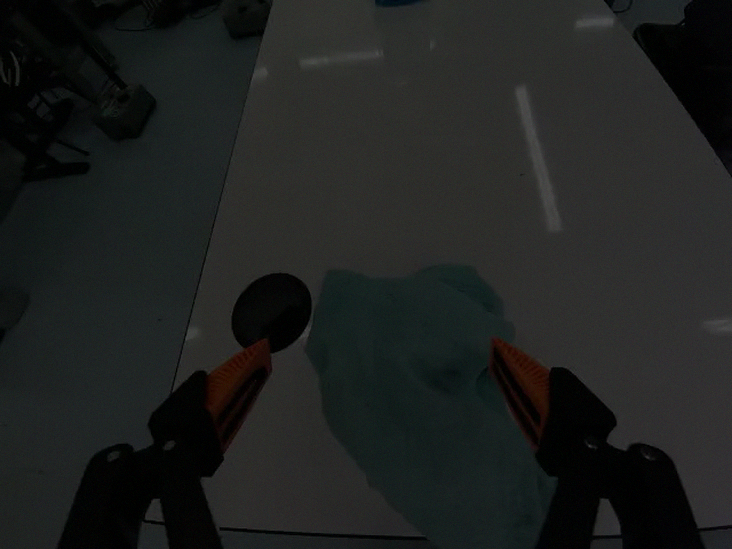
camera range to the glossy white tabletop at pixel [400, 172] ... 13.2 inches
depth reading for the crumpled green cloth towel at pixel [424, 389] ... 7.4 inches
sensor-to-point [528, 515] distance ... 6.4 inches
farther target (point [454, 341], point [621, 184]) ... Point [621, 184]
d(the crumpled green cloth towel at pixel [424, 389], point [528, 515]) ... 3.7 inches
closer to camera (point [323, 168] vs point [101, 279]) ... Point [323, 168]
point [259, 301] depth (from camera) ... 11.5 inches
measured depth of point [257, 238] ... 12.9 inches
